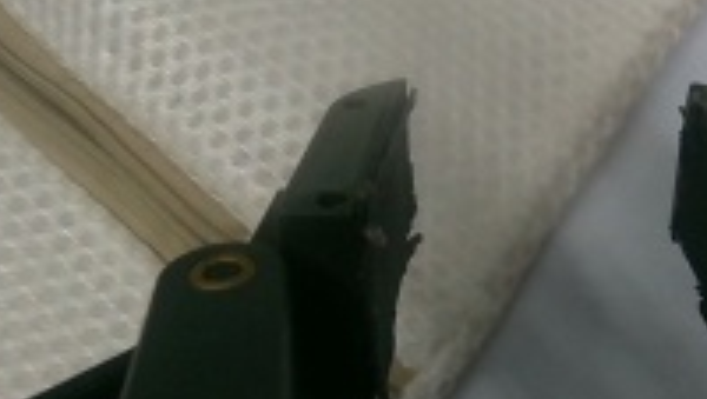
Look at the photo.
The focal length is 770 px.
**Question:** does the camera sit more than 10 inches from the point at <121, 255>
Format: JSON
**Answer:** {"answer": false}

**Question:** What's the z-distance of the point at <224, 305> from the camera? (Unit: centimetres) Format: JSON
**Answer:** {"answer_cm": 6.7}

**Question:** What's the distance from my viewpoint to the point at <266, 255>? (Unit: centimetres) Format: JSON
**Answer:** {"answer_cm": 7.3}

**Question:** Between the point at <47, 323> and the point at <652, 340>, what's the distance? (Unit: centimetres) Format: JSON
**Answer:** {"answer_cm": 9.2}

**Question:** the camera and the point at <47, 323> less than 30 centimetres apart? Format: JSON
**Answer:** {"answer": true}

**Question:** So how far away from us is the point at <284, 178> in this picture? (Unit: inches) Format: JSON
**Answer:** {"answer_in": 4.2}

